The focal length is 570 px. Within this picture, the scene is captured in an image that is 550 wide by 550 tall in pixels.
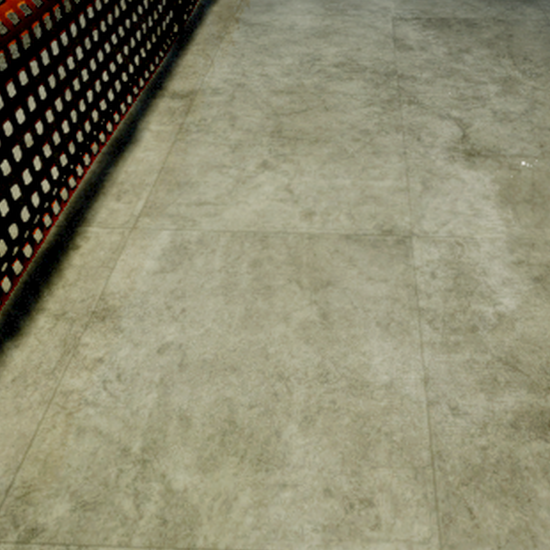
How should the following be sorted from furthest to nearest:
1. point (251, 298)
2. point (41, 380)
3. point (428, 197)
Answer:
point (428, 197), point (251, 298), point (41, 380)

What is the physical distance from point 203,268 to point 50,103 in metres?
0.95

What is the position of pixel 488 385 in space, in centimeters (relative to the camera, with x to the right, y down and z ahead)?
(74, 37, 198)

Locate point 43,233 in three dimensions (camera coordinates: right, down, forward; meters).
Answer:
(-0.99, -0.21, 2.63)

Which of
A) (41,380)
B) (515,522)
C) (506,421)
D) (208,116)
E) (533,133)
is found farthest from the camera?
(208,116)

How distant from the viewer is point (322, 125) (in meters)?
3.13

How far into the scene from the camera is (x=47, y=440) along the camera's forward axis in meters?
2.01

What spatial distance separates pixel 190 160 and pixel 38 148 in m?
0.78

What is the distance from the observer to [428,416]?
1.93 meters

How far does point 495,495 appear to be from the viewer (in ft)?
5.74

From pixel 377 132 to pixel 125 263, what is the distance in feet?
4.91

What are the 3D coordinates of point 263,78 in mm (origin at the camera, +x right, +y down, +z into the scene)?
(-74, -1274, 3533)

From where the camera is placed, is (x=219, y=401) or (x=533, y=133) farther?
(x=533, y=133)

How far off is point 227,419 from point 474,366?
863 mm

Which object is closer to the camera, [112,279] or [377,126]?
[112,279]

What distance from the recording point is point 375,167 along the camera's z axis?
2.83 m

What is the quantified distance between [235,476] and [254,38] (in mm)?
3117

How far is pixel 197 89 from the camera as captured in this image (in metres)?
3.48

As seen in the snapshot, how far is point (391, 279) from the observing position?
233 centimetres

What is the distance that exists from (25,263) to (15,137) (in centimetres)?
54

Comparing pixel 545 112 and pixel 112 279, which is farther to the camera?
pixel 545 112

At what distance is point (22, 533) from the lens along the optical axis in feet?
6.03

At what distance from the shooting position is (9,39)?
2100 mm
